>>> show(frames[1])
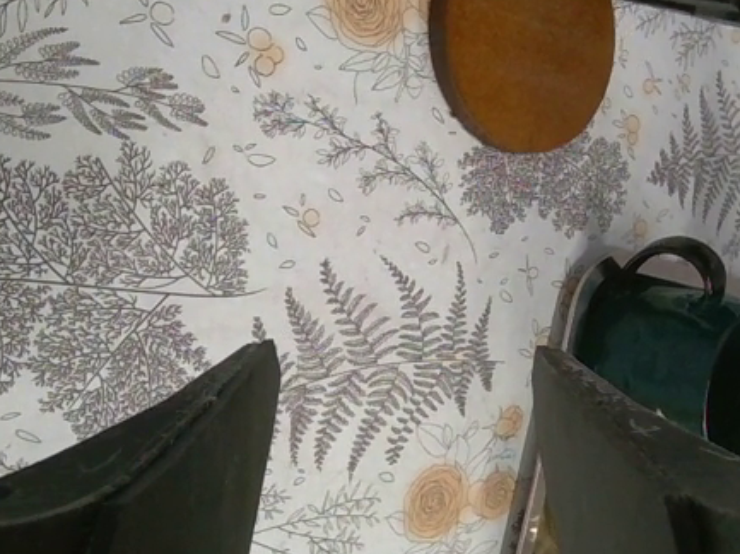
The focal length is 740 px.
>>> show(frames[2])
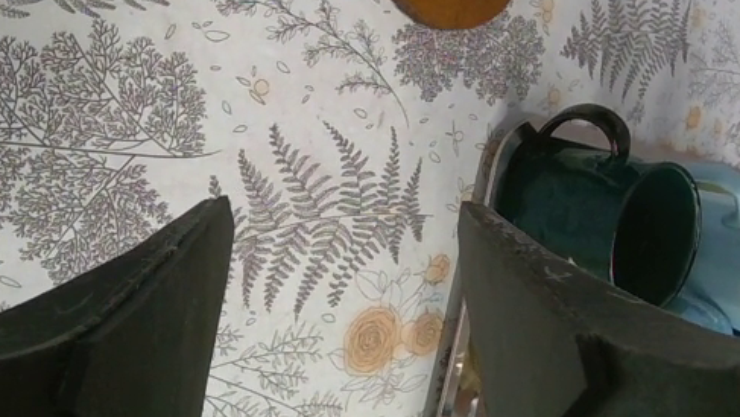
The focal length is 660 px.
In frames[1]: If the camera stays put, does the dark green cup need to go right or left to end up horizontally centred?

left

